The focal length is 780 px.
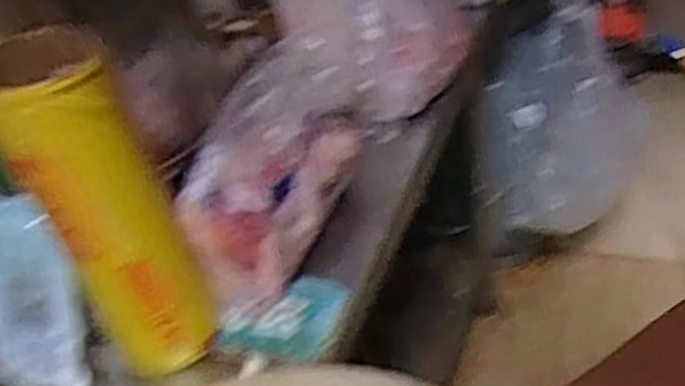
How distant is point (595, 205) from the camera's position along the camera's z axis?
4.679 feet

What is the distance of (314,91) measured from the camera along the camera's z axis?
763mm

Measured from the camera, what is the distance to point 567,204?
139.9 centimetres

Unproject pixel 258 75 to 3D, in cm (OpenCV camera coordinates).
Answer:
(-6.9, -10.0, 71.3)

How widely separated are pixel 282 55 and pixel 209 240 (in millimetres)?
178

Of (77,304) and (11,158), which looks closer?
(11,158)

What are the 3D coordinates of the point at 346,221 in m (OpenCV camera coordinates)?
(0.006, 0.030, 0.794)

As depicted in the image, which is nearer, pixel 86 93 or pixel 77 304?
pixel 86 93

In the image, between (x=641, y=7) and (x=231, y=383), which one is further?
(x=641, y=7)

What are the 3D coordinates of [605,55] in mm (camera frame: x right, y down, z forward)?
(440, -232, 1279)

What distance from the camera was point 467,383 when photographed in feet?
4.717

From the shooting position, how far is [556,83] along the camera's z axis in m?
1.289

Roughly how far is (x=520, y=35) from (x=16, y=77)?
36.53 inches

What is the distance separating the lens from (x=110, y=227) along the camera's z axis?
584mm

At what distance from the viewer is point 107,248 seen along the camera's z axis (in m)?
0.595

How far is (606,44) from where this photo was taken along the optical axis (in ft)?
4.172

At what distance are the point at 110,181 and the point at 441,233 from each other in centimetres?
105.4

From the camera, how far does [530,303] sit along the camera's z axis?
1616 millimetres

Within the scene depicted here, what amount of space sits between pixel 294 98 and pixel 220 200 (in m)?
0.139

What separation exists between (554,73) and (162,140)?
728mm

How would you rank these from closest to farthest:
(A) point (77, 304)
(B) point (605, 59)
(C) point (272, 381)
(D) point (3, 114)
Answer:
(D) point (3, 114) → (C) point (272, 381) → (A) point (77, 304) → (B) point (605, 59)

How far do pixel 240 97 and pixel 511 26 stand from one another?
2.325 feet

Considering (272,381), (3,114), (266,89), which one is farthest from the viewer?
(266,89)
